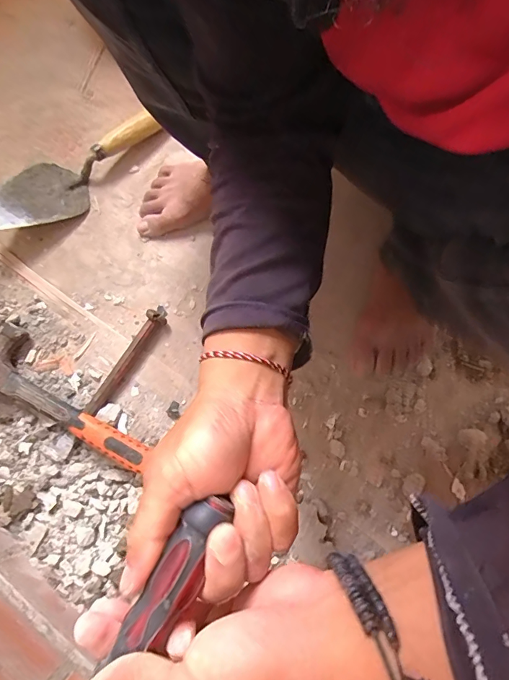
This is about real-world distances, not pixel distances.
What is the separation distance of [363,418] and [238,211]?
12.90 inches

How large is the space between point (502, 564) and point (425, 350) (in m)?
0.387

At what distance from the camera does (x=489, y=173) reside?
0.276m

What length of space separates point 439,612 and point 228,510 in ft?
0.333

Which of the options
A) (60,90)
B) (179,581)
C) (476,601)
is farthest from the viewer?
(60,90)

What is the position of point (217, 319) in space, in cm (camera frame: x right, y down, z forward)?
(-2.4, -1.3, 26.5)

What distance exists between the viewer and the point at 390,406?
0.517 metres

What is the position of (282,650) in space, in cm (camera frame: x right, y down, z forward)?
(1.1, 12.4, 16.7)

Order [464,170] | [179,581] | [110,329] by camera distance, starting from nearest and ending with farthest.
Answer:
[179,581] < [464,170] < [110,329]

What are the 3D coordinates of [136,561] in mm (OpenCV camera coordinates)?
(-56, 105, 198)

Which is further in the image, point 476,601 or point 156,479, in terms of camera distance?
point 156,479

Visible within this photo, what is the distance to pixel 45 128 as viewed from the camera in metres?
0.631

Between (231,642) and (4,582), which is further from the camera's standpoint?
(4,582)

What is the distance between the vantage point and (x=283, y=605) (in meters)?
0.188

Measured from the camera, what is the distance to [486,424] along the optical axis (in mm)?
515

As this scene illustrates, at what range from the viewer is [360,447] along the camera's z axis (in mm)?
509

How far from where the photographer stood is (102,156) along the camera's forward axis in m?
0.568

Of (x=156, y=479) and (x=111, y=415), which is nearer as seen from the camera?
(x=156, y=479)

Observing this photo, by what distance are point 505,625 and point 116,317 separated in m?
0.494

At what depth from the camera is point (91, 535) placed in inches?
18.52

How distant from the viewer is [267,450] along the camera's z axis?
23.4 centimetres

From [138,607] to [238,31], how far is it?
321 mm
